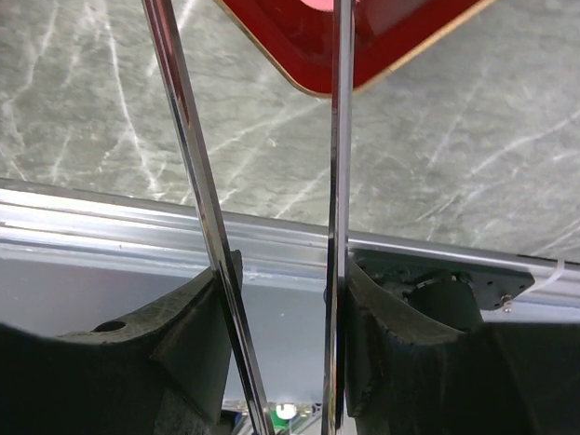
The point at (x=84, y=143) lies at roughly 24 cm from the camera.
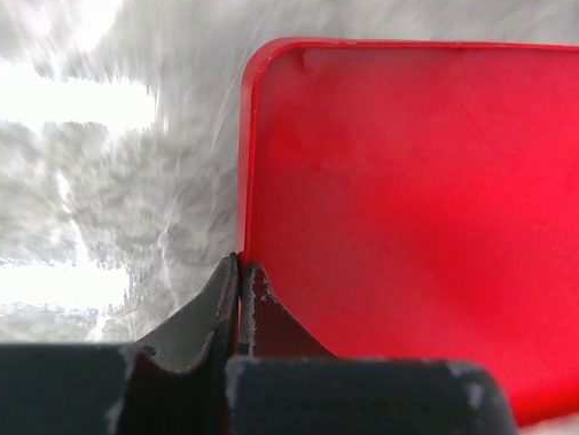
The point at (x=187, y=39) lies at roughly 18 cm from the camera.
